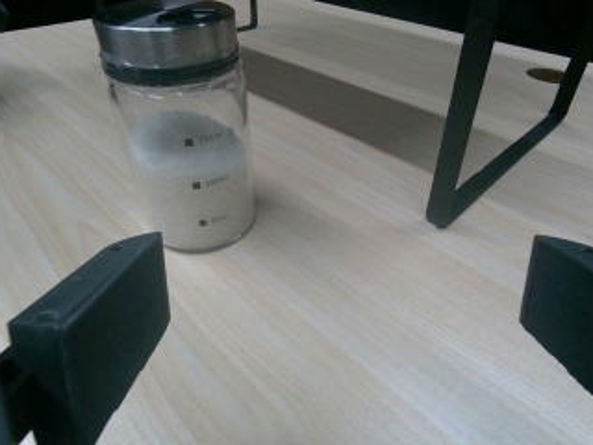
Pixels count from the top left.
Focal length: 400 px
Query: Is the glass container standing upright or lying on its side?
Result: Standing upright
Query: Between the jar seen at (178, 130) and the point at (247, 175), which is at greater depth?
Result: point at (247, 175)
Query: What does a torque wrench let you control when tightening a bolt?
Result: How much torque is applied
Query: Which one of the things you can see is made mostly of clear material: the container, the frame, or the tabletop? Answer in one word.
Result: Container
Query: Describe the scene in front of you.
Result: A clear glass container with a metal lid stands on a pale wood-grain surface, holding white granules. A black metal frame stands on the same surface, to the right. The dark jaws of my gripper show at the lower left and right edges.
